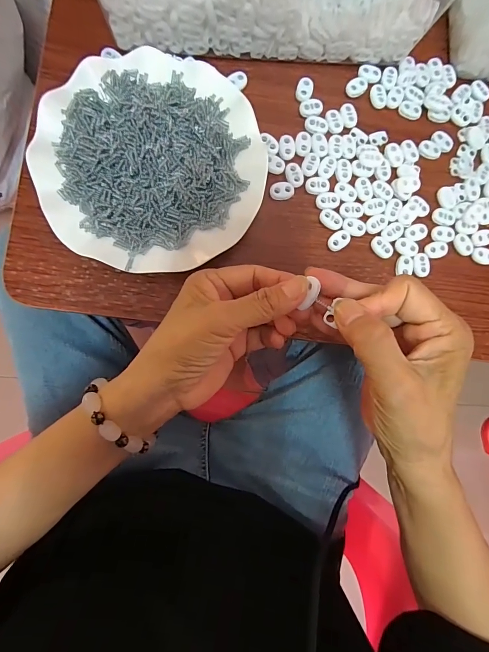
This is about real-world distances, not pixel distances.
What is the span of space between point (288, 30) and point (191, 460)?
43.2 centimetres

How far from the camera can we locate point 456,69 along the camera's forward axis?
34.1 centimetres

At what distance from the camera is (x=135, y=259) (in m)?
0.279

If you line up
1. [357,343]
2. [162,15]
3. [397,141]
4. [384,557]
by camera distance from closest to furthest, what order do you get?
[357,343]
[162,15]
[397,141]
[384,557]

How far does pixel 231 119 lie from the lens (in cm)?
29.7

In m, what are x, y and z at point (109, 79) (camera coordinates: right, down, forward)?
(-0.113, -0.205, 0.284)

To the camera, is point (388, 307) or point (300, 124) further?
point (300, 124)

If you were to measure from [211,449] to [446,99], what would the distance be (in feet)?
1.478

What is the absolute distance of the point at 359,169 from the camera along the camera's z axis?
322 millimetres

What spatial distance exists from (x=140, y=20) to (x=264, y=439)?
1.384 ft

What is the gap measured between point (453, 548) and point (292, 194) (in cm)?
30.4

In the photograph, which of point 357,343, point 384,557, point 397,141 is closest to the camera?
point 357,343

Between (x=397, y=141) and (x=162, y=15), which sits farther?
(x=397, y=141)

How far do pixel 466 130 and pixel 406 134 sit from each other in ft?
0.210

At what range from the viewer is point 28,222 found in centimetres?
28.7

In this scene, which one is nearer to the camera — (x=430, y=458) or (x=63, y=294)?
(x=430, y=458)

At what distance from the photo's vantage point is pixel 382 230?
0.322 metres

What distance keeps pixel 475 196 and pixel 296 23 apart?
8.96 inches

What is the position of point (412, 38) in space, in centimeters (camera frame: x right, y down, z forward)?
(15.2, -26.1, 31.0)

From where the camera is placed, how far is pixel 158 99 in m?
0.289

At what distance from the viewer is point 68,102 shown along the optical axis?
0.279 meters

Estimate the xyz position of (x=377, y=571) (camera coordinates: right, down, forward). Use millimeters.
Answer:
(148, 272, 378)

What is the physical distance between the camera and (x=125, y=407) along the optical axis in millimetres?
209
